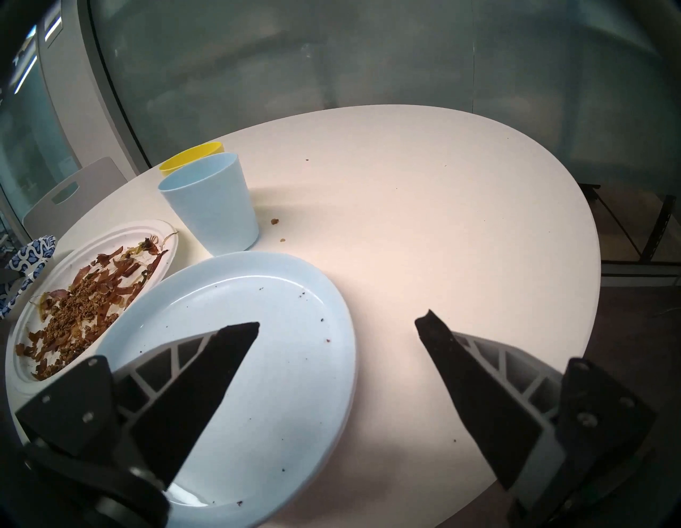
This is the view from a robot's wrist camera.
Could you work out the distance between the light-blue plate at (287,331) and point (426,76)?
79.3cm
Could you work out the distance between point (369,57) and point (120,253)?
76.5cm
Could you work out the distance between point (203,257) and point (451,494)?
27.5cm
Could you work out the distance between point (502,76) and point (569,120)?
24.7cm
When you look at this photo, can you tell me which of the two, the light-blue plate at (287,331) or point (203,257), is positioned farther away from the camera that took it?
point (203,257)
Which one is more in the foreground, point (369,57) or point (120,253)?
point (120,253)
